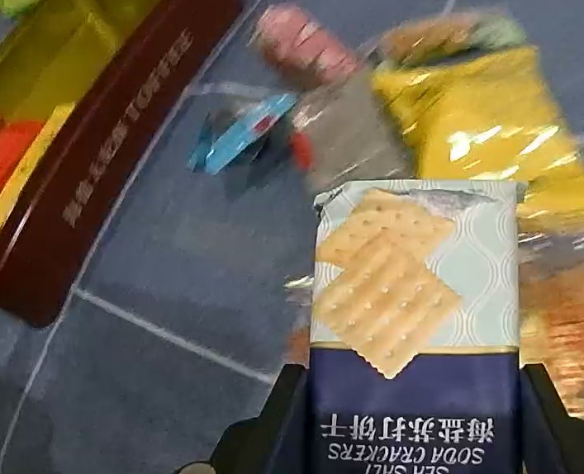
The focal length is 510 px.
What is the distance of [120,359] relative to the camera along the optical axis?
0.683ft

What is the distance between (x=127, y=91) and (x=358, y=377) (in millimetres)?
200

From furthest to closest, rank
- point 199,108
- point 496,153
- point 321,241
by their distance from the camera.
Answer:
point 199,108, point 496,153, point 321,241

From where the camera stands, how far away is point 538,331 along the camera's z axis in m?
0.130

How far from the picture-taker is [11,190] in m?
0.270

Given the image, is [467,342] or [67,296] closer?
[467,342]

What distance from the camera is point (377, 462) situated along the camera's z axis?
10.0 centimetres

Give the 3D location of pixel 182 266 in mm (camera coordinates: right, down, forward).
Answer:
(-48, 12, 219)

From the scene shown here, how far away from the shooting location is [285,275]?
7.74 inches

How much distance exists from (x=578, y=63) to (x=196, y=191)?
18.5 centimetres

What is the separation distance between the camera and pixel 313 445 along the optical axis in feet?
0.346

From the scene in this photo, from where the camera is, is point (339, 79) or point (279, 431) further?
point (339, 79)

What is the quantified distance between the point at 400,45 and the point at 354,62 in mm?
27

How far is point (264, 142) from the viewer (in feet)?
0.701

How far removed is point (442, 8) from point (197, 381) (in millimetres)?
212

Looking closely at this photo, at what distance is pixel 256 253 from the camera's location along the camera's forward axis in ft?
0.677

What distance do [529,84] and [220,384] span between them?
0.165 metres

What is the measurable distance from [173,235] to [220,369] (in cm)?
7.0

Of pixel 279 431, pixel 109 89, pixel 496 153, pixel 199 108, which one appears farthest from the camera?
pixel 199 108

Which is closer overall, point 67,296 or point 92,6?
point 67,296

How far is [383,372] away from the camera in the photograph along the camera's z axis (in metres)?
0.108

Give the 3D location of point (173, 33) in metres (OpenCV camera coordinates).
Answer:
(-0.069, -0.110, 0.261)

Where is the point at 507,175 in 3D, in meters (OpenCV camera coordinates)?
(0.073, -0.022, 0.162)
